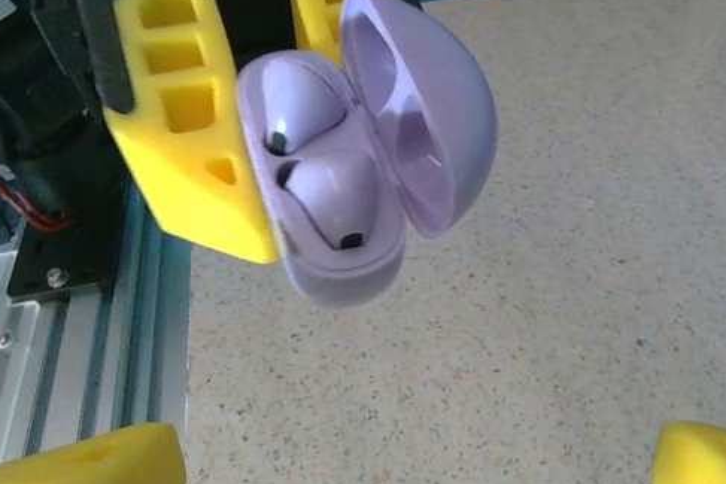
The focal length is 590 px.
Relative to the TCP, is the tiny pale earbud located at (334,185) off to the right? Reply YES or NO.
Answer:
NO
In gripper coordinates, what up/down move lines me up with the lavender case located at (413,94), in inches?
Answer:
2.0 in up
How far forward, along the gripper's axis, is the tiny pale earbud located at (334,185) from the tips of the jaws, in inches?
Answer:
around 0.7 in
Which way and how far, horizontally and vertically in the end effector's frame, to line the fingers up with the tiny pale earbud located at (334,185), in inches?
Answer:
0.5 in to the left, 1.5 in up
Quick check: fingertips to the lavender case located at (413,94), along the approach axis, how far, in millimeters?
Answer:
around 24 mm
